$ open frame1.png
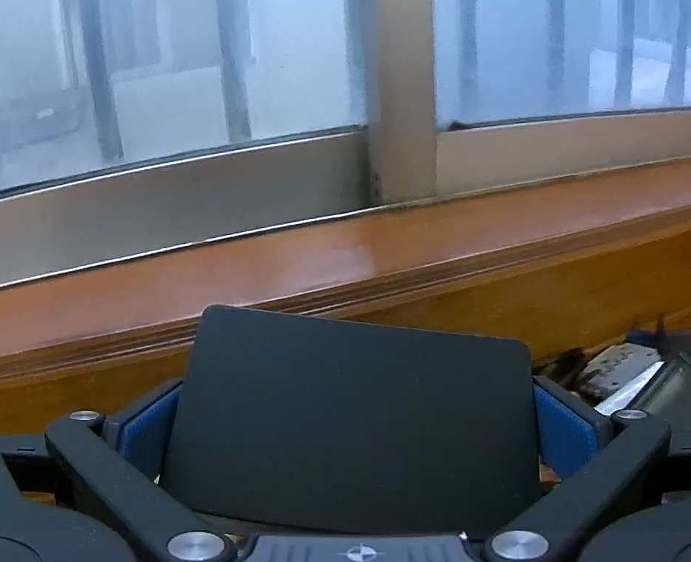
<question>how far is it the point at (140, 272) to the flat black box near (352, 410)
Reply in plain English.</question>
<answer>Around 24.8 cm, point to point.</answer>
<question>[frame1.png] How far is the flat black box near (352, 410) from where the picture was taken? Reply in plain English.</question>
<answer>Approximately 12.6 cm.</answer>
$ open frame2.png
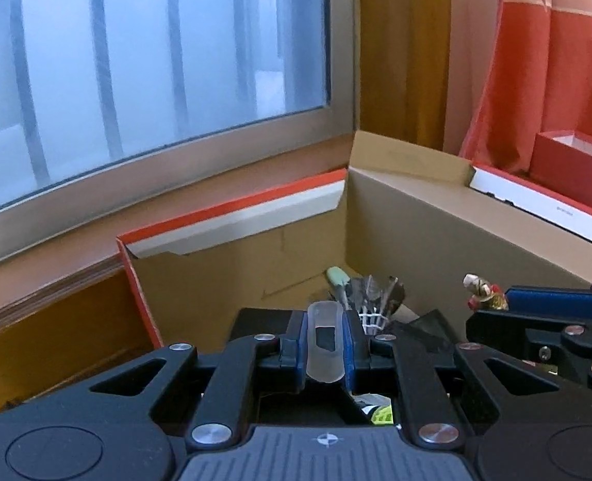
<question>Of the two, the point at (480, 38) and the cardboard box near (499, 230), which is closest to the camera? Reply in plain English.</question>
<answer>The nearer one is the cardboard box near (499, 230).</answer>
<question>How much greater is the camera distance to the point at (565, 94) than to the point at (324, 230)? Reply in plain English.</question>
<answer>By about 18.4 cm.</answer>
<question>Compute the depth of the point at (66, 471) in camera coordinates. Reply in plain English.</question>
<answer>About 4.4 cm.</answer>
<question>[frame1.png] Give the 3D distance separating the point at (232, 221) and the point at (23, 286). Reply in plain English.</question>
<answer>I'd say 15.6 cm.</answer>
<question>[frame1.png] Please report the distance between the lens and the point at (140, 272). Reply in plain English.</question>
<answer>33.4 cm.</answer>
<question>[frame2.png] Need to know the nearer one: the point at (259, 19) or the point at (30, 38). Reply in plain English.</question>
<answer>The point at (30, 38) is closer to the camera.</answer>
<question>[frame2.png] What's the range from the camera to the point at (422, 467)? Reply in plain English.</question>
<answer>That's 4.8 cm.</answer>
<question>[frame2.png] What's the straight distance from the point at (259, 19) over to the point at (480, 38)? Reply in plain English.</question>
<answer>About 34.7 cm, straight-line.</answer>
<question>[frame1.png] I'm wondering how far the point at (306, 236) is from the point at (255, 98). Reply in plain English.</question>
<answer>Approximately 12.6 cm.</answer>
